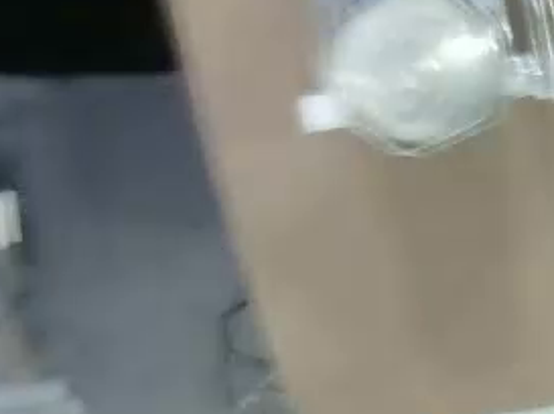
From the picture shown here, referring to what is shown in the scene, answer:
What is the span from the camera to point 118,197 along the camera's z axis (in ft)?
4.671

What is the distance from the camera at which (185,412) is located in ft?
4.930

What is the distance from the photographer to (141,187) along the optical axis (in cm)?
140.5

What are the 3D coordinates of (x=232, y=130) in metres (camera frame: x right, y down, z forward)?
(-0.023, -0.039, 0.372)

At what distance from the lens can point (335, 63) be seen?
0.685 feet

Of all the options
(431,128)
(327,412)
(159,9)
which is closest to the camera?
(431,128)

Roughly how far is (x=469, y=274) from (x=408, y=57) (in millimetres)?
185

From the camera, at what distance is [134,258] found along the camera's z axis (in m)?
1.445

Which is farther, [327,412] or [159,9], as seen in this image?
[159,9]

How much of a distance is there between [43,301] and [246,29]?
1302 mm

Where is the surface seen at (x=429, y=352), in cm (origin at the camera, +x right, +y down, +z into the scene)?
(7.9, 7.6, 37.4)

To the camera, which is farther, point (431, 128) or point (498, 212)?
point (498, 212)

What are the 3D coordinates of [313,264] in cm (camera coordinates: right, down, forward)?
(1.9, 3.0, 37.9)

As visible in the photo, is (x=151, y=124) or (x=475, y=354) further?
(x=151, y=124)

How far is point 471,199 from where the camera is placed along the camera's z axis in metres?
0.350

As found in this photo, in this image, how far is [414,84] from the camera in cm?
20.3

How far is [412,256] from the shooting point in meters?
0.364

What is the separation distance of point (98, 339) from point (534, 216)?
130.8 centimetres

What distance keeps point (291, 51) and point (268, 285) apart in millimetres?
122

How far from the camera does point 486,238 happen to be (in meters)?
0.352

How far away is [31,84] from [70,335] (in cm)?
52.9

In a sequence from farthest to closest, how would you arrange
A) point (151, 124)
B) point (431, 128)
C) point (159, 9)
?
point (151, 124) → point (159, 9) → point (431, 128)

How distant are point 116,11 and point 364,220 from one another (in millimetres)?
640
